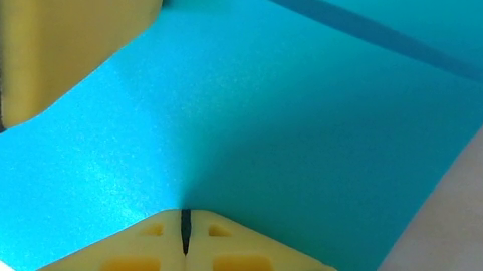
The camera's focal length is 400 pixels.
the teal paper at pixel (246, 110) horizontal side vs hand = right
